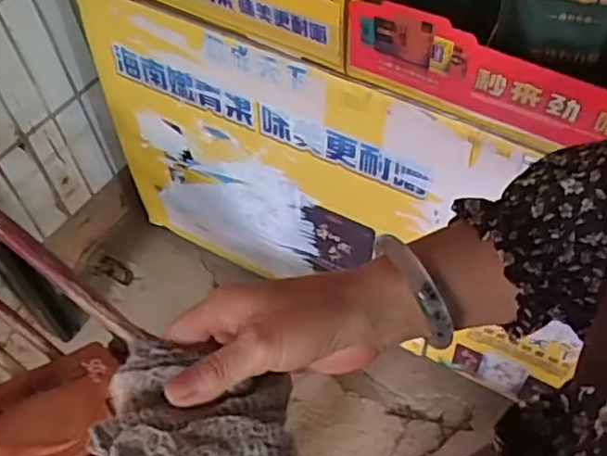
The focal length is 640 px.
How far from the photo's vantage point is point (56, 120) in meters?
1.120

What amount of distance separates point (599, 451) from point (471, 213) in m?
0.174

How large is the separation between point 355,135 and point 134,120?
434 millimetres

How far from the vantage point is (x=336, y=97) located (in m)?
0.824

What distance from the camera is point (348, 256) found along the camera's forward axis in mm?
1072

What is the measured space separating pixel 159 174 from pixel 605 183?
97.6 centimetres

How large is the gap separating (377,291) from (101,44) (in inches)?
32.41

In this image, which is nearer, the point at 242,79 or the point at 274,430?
the point at 274,430

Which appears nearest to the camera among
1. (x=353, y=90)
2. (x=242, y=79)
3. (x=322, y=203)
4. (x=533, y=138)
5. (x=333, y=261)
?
(x=533, y=138)

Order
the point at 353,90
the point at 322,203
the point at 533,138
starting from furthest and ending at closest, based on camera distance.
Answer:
the point at 322,203, the point at 353,90, the point at 533,138

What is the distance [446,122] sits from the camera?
759 mm

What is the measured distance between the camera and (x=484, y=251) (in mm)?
331

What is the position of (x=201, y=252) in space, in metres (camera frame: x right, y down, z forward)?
(-0.213, 0.049, 1.361)

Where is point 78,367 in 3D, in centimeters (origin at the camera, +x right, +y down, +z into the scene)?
(-32.2, 19.8, 94.8)

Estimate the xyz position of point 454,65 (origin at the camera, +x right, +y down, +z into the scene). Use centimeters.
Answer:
(16.4, -17.6, 67.4)

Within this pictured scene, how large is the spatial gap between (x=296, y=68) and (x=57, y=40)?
45.9 cm

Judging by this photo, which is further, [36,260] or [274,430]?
[36,260]

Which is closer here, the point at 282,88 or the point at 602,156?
the point at 602,156

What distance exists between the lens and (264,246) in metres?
1.195

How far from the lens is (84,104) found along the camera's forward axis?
45.10 inches

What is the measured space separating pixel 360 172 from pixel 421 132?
0.443 ft

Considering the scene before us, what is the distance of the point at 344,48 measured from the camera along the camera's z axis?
74.4cm

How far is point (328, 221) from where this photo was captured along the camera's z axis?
1.026m
